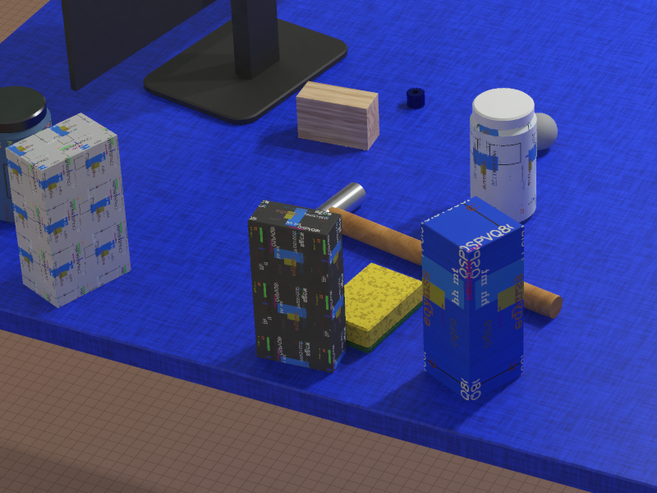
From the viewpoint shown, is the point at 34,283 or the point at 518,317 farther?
the point at 34,283

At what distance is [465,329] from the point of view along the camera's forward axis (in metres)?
2.459

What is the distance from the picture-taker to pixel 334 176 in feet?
9.373

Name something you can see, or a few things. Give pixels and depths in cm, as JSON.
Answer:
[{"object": "monitor", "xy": [210, 67], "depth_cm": 304.9}]

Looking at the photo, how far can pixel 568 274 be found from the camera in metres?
2.681

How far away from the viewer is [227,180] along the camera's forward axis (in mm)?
2859

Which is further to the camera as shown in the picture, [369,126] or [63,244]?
[369,126]

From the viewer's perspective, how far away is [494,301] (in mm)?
2458

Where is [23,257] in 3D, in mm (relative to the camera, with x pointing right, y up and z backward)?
(-325, -12, -2678)

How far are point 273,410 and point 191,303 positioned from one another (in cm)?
107.2

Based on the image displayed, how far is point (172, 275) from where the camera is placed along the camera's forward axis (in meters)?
2.707

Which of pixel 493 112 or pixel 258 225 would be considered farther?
pixel 493 112

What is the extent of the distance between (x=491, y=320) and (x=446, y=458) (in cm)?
116.5

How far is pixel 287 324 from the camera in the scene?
254.0 centimetres

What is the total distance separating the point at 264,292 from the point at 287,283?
31 mm

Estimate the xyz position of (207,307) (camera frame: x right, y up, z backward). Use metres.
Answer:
(-0.128, -0.065, -2.656)

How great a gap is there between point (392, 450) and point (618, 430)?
1.190 meters

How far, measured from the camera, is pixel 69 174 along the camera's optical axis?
259.5cm
